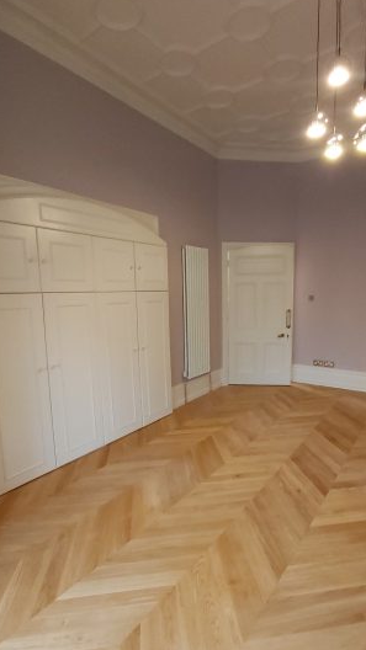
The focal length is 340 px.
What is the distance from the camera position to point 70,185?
3086 millimetres

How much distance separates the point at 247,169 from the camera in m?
5.04

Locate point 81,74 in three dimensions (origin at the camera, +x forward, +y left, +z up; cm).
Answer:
(315, 88, 217)

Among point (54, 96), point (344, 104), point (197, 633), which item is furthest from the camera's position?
point (344, 104)

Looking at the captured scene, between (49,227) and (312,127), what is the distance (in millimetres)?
2029

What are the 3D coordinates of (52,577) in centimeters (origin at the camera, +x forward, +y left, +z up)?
(175, 68, -133)

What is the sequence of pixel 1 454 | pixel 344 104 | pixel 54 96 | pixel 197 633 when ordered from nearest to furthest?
1. pixel 197 633
2. pixel 1 454
3. pixel 54 96
4. pixel 344 104

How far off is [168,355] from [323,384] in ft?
8.41

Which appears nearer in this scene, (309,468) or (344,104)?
(309,468)

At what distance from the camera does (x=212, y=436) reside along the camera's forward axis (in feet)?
11.3

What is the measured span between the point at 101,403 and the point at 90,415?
6.4 inches

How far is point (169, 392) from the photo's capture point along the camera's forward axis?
13.5 feet

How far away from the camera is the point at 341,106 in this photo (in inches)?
158

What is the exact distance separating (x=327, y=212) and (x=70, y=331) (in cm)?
394

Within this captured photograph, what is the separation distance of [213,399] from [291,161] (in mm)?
3574

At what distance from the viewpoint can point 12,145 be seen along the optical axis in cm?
266

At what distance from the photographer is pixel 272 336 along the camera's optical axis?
17.0 ft

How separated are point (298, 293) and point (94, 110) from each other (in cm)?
355

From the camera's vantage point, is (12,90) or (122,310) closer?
(12,90)

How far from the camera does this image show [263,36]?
2.95 metres

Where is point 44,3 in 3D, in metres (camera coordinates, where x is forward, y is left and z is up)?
(2.61, 0.98, 2.28)

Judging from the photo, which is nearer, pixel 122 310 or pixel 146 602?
pixel 146 602

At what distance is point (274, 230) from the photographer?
16.7 ft
